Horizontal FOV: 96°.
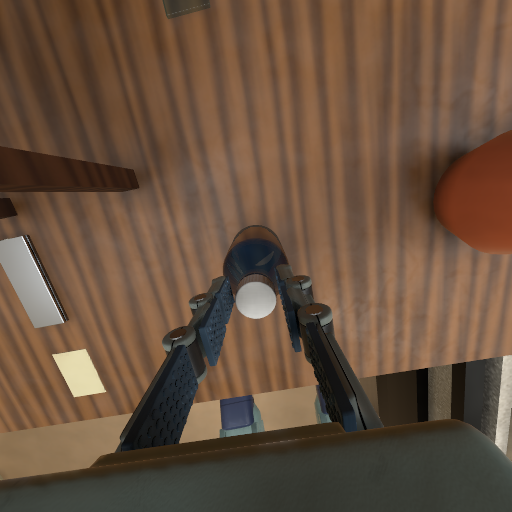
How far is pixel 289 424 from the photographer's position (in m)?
1.407

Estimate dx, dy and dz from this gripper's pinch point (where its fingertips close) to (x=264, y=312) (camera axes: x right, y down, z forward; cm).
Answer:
(0.9, 1.5, 1.1)

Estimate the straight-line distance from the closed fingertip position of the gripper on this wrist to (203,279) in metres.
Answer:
0.192

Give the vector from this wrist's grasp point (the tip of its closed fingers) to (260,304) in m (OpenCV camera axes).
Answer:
(0.005, 0.008, 0.009)

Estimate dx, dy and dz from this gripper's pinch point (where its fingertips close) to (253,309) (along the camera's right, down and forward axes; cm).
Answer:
(0.0, 1.2, 1.0)

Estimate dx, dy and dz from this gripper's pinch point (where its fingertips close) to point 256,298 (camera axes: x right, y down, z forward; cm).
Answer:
(0.2, 0.3, 0.8)

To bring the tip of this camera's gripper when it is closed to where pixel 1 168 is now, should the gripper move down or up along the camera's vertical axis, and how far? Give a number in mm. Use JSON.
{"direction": "up", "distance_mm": 84}

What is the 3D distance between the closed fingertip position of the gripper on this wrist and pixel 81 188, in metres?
0.195

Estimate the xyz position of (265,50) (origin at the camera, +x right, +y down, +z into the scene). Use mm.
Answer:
(11, -238, 266)

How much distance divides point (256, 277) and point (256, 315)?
0.097 feet

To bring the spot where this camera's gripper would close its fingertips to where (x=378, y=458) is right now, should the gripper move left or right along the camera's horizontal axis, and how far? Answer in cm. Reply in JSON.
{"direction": "right", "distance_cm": 2.0}

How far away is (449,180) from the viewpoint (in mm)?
274

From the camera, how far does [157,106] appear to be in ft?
0.930

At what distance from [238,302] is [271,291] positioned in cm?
2.7

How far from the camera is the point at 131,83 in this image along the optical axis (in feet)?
0.910

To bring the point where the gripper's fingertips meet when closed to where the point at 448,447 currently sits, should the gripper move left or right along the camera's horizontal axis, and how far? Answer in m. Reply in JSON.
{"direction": "right", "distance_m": 0.030}

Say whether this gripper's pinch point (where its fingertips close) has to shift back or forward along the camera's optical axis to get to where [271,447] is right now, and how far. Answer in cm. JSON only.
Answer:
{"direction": "back", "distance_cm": 12.9}

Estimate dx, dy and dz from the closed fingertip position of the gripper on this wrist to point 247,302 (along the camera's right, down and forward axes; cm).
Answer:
(-0.5, 0.7, 0.9)

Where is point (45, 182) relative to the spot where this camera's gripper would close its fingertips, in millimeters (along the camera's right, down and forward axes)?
(-157, -85, 6)

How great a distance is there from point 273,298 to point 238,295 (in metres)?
0.027
